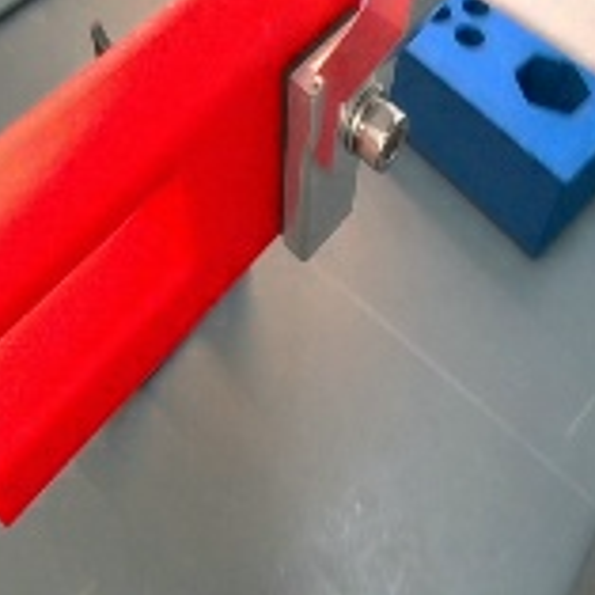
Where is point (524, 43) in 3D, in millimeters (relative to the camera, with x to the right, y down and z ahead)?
(141, -119, 380)

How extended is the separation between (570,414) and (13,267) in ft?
0.99

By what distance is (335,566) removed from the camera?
0.28m

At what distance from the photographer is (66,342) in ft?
0.34

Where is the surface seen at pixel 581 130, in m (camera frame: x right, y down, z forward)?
(0.159, -0.070, 0.345)

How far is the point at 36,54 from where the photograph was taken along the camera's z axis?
44.5 centimetres

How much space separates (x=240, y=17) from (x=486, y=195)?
297 millimetres

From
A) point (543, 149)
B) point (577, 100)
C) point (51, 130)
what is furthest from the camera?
point (577, 100)

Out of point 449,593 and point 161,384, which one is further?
point 161,384

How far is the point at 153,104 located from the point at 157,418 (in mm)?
231

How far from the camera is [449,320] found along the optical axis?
13.53 inches

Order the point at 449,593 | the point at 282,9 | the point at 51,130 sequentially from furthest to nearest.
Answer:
the point at 449,593, the point at 282,9, the point at 51,130

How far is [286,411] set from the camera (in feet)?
1.03

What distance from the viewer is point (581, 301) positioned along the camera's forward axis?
35.3 cm

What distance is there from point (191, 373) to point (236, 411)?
0.03 metres

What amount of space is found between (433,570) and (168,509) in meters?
0.13

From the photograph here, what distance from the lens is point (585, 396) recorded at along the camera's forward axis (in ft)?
1.06

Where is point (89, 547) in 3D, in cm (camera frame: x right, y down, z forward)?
(-10.0, 9.0, 27.6)

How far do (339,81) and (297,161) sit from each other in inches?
0.60

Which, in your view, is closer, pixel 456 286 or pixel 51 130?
pixel 51 130

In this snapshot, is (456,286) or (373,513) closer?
(373,513)

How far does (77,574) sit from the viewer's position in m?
0.27

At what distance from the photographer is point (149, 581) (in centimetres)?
27.0
